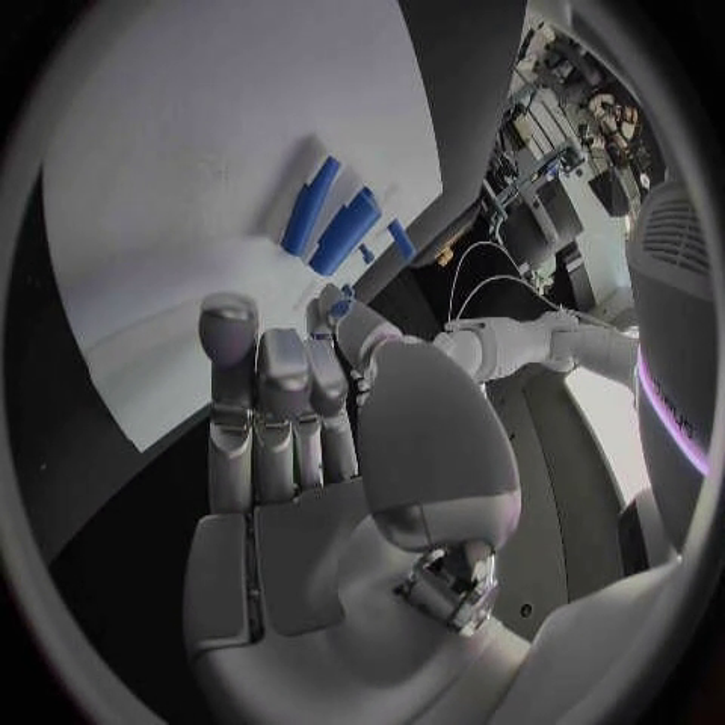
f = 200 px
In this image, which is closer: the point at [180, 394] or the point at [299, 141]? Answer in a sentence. Of the two, the point at [180, 394] and the point at [299, 141], the one nearest the camera is the point at [299, 141].
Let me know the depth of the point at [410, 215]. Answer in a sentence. Relative to the camera, the point at [410, 215] sits at a depth of 26.6 centimetres.
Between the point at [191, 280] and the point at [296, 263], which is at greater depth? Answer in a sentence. Of the point at [191, 280] and the point at [296, 263], the one with the larger depth is the point at [296, 263].
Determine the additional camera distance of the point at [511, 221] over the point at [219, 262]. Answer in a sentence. The extra depth of the point at [511, 221] over the point at [219, 262] is 82.1 centimetres.
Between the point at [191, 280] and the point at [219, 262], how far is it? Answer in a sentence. Measured point to point, the point at [219, 262] and the point at [191, 280] are 2.0 centimetres apart.
